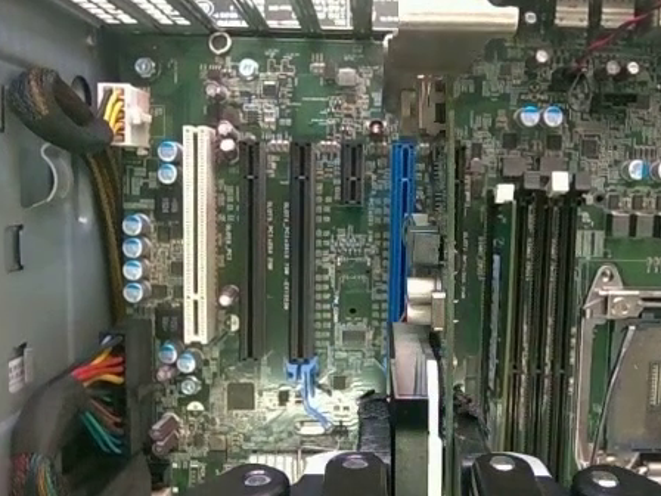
what is distance between the gpu near x=412, y=492 and point x=139, y=107
Give it in inches. Answer in JSON.
Answer:
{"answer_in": 6.9}
Roughly how much farther back than the gpu near x=412, y=492 is point x=64, y=25 in inches? Answer in JSON.
Answer:
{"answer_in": 3.5}
Checking: how far is point x=148, y=171 from my camera right now in inches? Answer in JSON.
Answer:
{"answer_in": 9.6}
Judging by depth only, is point x=222, y=185 nearer to the viewer than point x=2, y=371? Answer in JSON.
Answer:
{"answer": false}
